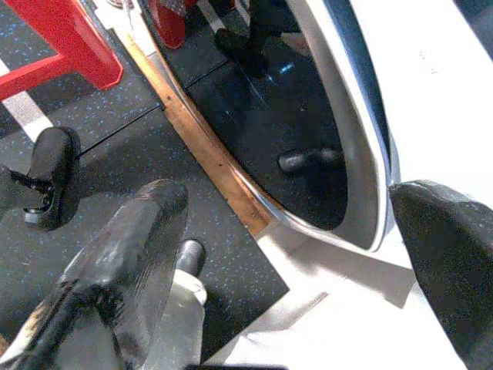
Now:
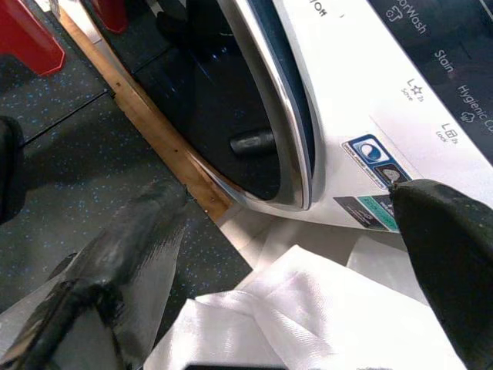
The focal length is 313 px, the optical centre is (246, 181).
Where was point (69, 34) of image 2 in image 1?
[127, 49]
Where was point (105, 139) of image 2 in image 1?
[154, 152]
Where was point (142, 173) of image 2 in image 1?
[187, 187]
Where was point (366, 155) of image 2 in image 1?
hidden
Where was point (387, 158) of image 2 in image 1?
hidden
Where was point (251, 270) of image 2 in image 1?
[288, 290]
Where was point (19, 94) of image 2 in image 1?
[80, 106]
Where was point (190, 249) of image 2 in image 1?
[229, 264]
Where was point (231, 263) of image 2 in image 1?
[269, 281]
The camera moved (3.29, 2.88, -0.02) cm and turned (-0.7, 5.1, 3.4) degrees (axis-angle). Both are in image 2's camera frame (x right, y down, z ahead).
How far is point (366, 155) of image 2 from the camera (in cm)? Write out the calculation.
Match in image 1: hidden, so can't triangulate
Depth: about 21.2 cm
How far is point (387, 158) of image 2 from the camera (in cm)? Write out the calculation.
Match in image 1: hidden, so can't triangulate
Depth: about 20.2 cm
